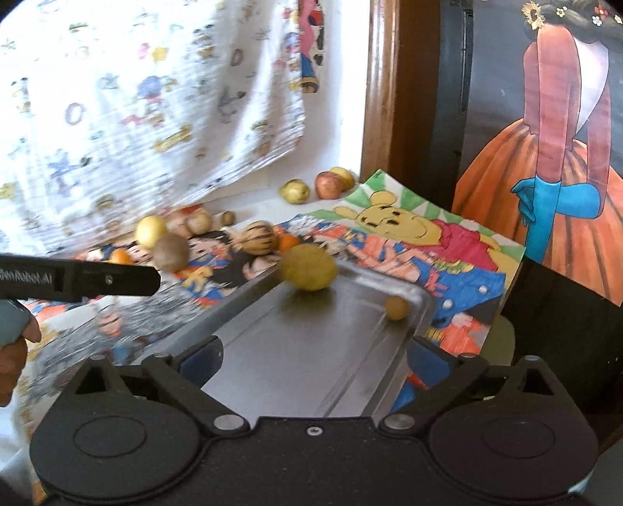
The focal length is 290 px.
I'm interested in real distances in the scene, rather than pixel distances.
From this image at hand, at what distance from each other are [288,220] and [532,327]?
0.74 m

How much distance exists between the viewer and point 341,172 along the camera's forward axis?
0.63 meters

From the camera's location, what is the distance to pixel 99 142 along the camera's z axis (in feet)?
0.98

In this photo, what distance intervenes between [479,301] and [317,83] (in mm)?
540

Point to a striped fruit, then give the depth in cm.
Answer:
[258,238], 38.0 cm

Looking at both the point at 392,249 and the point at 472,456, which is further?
the point at 392,249

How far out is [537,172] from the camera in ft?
1.71

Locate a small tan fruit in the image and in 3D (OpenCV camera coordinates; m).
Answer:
[396, 308], at (0.084, 0.041, 0.290)

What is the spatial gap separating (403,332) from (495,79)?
671 mm

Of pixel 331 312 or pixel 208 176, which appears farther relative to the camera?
pixel 208 176

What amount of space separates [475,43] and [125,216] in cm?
85.9

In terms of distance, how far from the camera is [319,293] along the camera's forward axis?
336mm

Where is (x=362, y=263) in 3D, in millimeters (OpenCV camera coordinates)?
(64, -7, 392)

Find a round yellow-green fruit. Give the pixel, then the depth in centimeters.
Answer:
(310,273), 31.7 centimeters

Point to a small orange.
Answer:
[288,241]

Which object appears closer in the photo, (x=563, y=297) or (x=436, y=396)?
(x=436, y=396)

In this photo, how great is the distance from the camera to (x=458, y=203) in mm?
725

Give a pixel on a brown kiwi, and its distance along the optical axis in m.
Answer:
(170, 252), 0.342 m

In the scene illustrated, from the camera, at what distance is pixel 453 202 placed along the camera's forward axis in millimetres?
735

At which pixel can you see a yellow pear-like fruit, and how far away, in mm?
(295, 191), 555 mm

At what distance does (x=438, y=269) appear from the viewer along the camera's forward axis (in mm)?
349

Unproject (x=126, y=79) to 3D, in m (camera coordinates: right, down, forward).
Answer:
(-0.266, -0.266, 0.281)

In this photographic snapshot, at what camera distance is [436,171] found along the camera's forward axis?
73.7 centimetres
